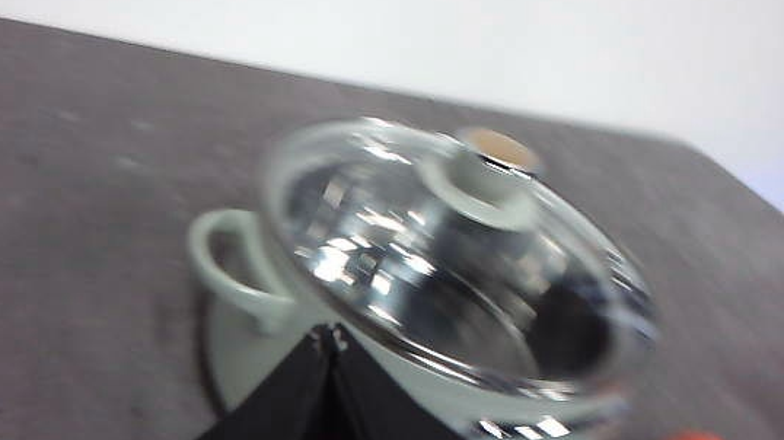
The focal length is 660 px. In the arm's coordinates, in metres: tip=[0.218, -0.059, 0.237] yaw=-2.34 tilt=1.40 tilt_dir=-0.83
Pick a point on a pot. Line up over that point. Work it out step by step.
Pot: at (507, 313)
Spot straight below the gripper: below the picture
Error right in the picture ≈ 0.188 m
Error up in the picture ≈ 0.271 m
Picture right, in the arm's axes = (cos(yaw), sin(yaw)) = (cos(-2.34), sin(-2.34)) = (-0.696, -0.718)
Picture up, in the arm's axes = (-sin(yaw), cos(yaw)) = (0.718, -0.696)
Move = error right · picture right + error up · picture up = 0.188 · (-0.696, -0.718) + 0.271 · (0.718, -0.696) = (0.064, -0.324) m
Target = tip + move = (0.218, -0.059) + (0.064, -0.324) = (0.282, -0.383) m
Distance to move = √(0.064² + (-0.324)²) = 0.330 m
Lined up before the move (within 0.02 m)? 0.330 ≥ 0.02, so no
